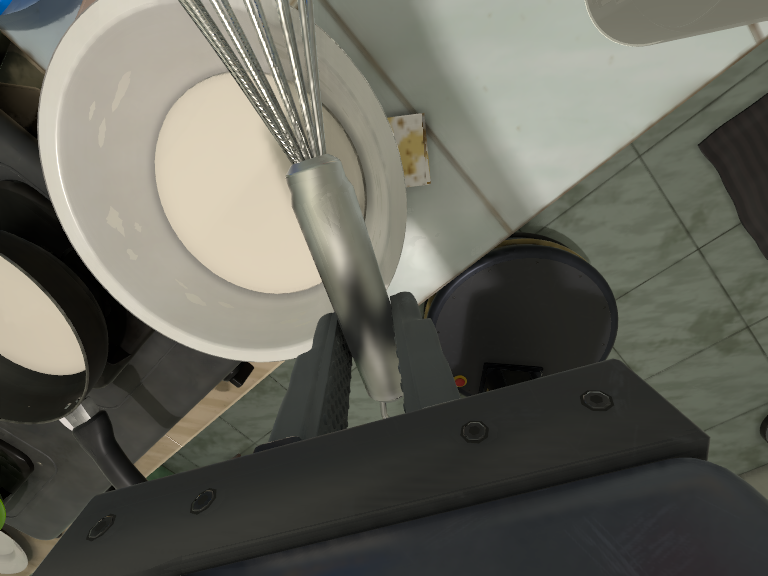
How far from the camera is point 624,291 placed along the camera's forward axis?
1.224 meters

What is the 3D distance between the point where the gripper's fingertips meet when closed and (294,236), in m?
0.154

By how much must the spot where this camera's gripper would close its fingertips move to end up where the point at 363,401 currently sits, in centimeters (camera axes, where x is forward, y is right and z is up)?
(138.6, -8.8, -50.4)

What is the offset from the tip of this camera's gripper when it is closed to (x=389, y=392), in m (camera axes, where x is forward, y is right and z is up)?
(-0.009, 0.008, -0.030)

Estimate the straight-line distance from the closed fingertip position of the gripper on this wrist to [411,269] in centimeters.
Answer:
17.0

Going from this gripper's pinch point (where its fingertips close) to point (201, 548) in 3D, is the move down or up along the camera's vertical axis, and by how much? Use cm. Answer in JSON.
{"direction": "down", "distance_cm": 2.6}

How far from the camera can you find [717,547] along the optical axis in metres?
0.035

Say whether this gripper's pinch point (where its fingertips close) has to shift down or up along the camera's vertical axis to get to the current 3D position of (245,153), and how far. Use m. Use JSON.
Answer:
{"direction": "up", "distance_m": 0.118}

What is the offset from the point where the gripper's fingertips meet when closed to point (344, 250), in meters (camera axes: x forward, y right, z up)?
(-0.034, -0.008, 0.029)

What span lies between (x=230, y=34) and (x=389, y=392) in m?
0.135

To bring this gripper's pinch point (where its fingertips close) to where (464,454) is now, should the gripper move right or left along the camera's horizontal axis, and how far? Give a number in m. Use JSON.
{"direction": "right", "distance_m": 0.019}

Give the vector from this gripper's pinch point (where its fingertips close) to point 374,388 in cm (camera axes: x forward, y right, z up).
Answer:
(-0.8, 0.2, -2.8)

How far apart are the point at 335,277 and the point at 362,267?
11mm

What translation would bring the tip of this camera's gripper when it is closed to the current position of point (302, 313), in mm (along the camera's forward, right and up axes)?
(128, -63, -6)

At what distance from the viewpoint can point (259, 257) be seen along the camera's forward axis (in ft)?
0.955

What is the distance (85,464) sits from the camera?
21.29 inches

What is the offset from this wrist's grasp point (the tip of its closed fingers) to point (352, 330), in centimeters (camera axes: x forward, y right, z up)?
(-2.0, -0.7, -0.2)

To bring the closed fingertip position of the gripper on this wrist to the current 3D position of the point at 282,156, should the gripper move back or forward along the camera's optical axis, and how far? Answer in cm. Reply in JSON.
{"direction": "forward", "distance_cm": 10.0}

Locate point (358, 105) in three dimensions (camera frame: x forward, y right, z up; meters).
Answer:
(0.189, -0.014, 0.102)
